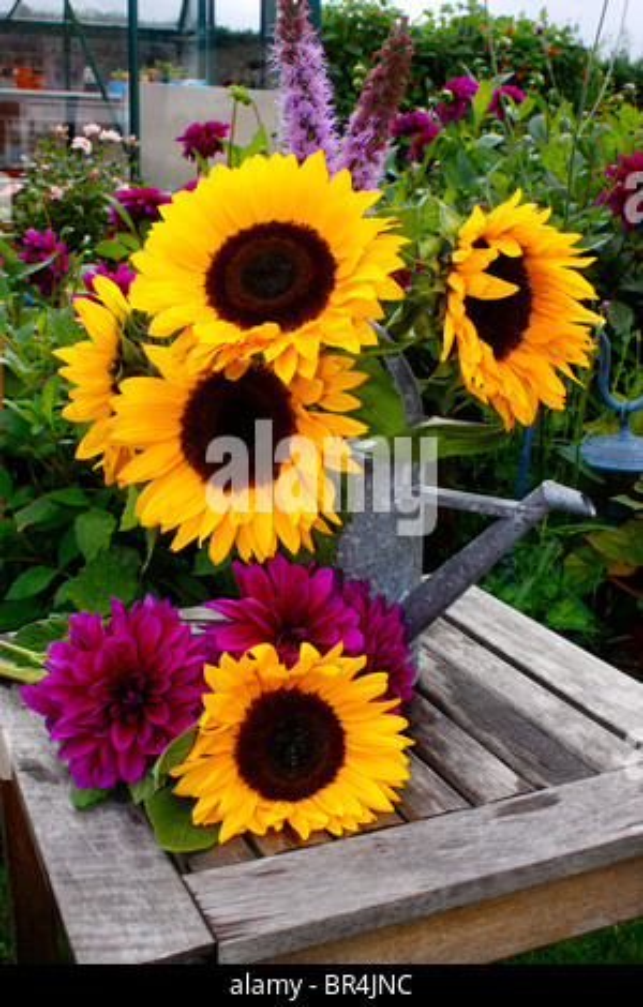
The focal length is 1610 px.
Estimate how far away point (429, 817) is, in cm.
112.8
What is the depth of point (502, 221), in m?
0.999
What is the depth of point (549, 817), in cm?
113.2
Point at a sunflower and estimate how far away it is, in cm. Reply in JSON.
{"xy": [268, 264], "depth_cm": 100.0}
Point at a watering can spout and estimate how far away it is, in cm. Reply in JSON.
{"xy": [483, 545], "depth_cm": 115.2}
